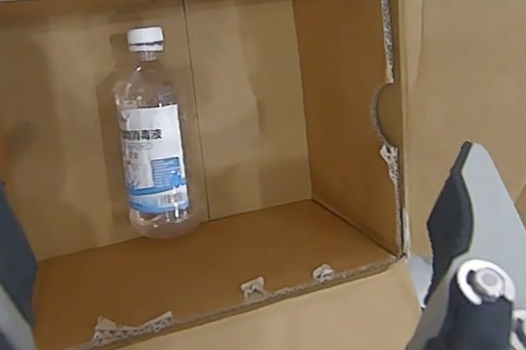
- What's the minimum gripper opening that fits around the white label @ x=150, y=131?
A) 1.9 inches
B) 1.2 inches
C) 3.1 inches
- A)
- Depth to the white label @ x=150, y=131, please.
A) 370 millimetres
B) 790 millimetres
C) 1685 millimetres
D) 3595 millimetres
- A)
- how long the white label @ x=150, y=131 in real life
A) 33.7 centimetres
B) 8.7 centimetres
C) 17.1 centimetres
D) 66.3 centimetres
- B)
